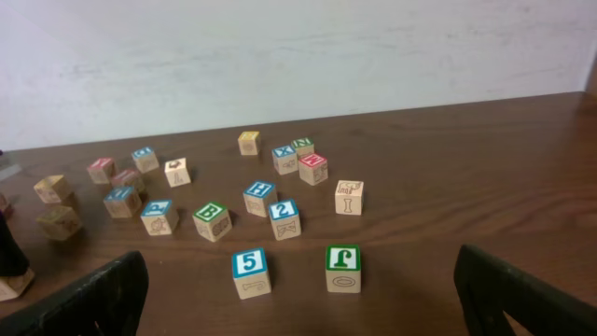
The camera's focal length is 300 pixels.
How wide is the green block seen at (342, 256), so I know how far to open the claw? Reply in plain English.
It's about 2.9 centimetres across.

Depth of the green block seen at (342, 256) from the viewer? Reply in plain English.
Somewhere near 27.1 centimetres.

